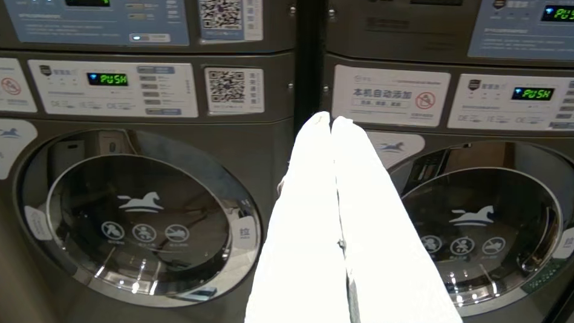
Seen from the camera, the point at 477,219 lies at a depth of 86.0 centimetres.
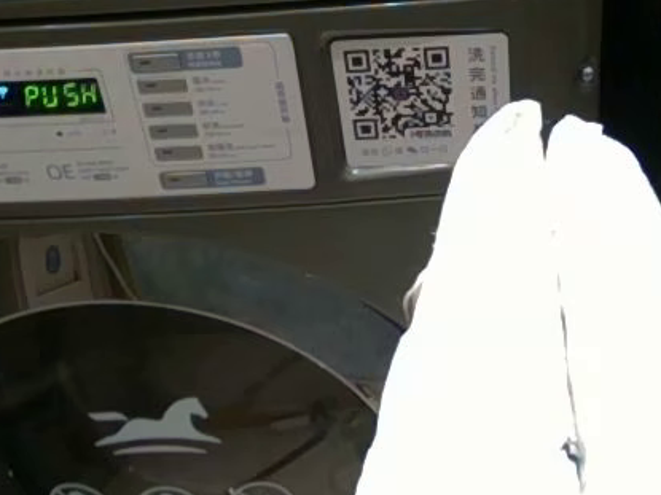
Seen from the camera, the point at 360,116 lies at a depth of 61.2 centimetres.
